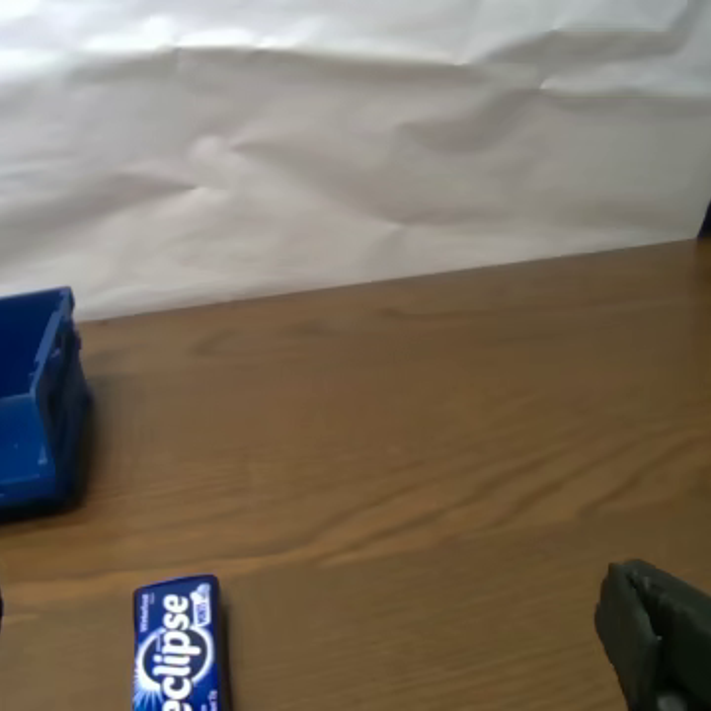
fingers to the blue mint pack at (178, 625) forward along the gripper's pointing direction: 5 inches
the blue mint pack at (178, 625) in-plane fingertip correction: 2 inches to the left, 6 inches down
